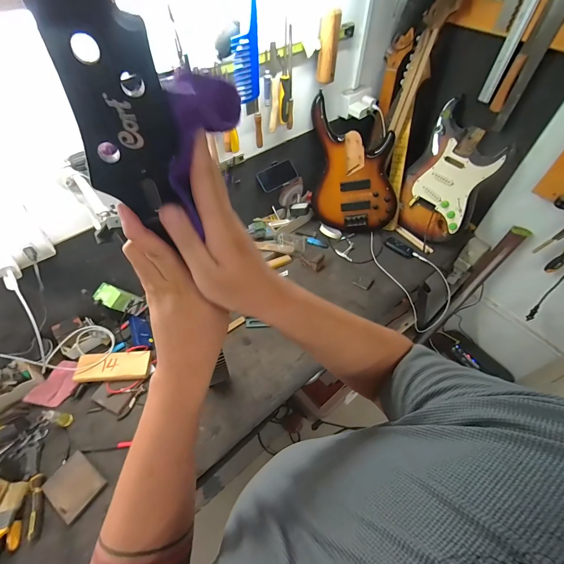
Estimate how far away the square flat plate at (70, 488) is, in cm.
71.2
